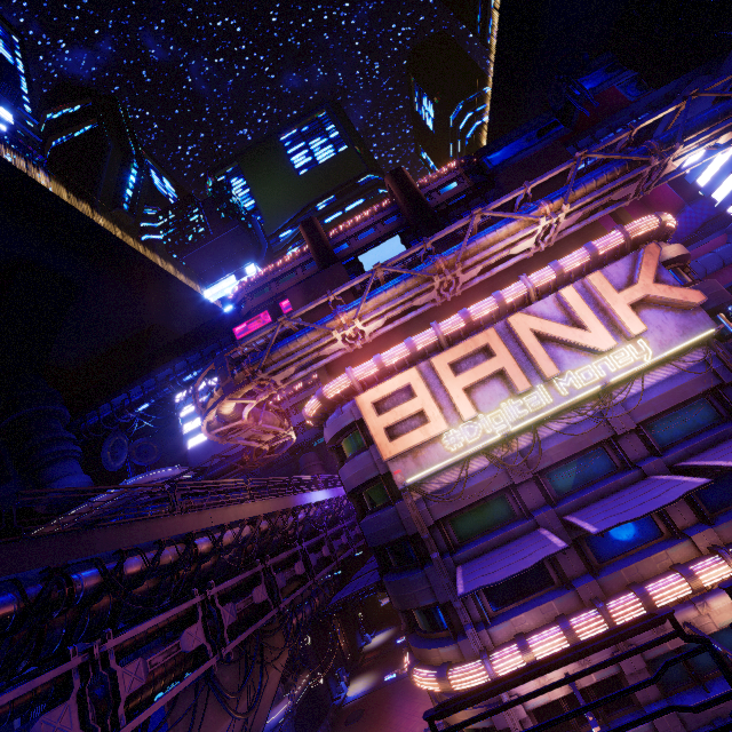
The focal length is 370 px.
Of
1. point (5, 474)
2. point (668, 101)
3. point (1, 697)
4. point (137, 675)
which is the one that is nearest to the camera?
point (1, 697)

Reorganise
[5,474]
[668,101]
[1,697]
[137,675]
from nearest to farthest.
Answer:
[1,697] < [137,675] < [5,474] < [668,101]

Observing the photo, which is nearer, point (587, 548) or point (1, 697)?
point (1, 697)

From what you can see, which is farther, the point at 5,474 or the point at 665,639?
the point at 5,474

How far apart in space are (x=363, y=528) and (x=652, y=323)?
17.0 m

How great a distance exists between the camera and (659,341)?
1605 cm

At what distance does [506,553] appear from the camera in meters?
14.4

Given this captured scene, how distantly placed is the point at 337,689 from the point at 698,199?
7151 centimetres

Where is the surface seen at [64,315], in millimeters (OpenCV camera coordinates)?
(-48866, -8252, 59344)

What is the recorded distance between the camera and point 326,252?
52.5 metres

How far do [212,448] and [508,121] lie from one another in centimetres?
8850

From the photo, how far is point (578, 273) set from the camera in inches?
736

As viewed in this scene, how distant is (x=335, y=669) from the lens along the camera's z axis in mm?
44375

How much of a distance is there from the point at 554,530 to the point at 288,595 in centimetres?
1562

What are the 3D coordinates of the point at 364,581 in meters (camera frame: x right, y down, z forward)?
(-0.11, 13.48, 22.89)

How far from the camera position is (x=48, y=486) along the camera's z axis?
43000 mm

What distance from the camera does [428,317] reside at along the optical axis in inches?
921

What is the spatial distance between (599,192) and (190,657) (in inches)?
961

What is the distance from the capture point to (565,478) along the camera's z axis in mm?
17047

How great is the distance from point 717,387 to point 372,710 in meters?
40.2

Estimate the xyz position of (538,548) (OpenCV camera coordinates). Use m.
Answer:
(6.19, 6.57, 13.17)

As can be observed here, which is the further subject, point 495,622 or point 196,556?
point 495,622

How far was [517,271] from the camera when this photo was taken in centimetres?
2286
